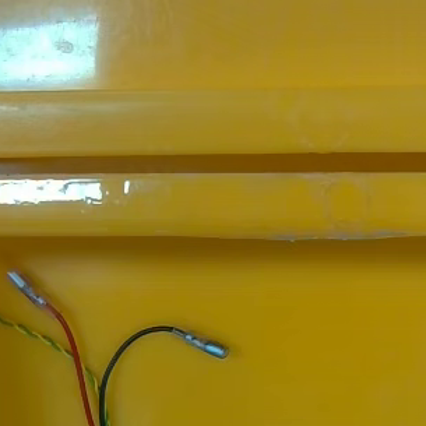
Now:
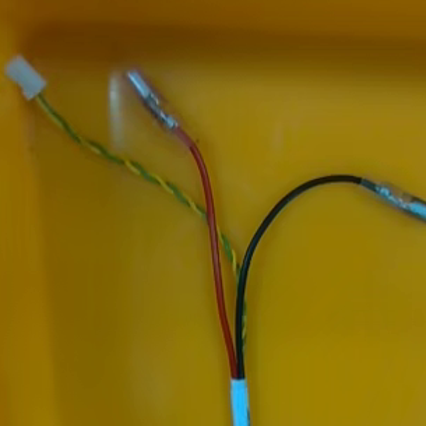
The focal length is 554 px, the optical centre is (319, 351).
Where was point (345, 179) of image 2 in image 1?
[164, 329]
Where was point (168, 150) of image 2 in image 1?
[42, 316]
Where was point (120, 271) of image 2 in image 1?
[19, 397]
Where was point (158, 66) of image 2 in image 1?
[29, 263]
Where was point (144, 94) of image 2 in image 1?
[20, 285]
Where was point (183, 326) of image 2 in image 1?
out of view
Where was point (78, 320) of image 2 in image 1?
out of view
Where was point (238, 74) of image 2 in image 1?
[83, 265]
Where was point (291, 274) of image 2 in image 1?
[136, 393]
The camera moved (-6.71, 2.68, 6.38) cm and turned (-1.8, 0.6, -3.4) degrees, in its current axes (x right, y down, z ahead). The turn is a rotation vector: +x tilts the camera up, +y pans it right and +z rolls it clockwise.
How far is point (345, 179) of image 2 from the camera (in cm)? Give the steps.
Match in image 1: (164, 329)
Lens distortion: small
Corrected for the turn = (164, 329) rotated by (1.8, -0.6, 3.4) degrees = (160, 302)
Parallax in x = 160 - 345 = -185 px
Pixels from centre = 160 - 319 = -159 px
Depth = (focal length * move right - pixels from centre * move ahead) / parallax = (554 * (-6.71) - (-159) * 6.38) / (-185) = (-3717.34 - (-1014.42)) / (-185) = -2702.92 / (-185) = 14.6 cm
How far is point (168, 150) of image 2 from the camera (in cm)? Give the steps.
Match in image 1: (42, 316)
Lens distortion: small
Corrected for the turn = (42, 316) rotated by (1.8, -0.6, 3.4) degrees = (37, 282)
Parallax in y = 282 - 150 = 132 px
Pixels from centre = 282 - 351 = -69 px
Depth = (focal length * move down - pixels from centre * move ahead) / parallax = (554 * 2.68 - (-69) * 6.38) / 132 = (1484.72 - (-440.22)) / 132 = 1924.94 / 132 = 14.6 cm
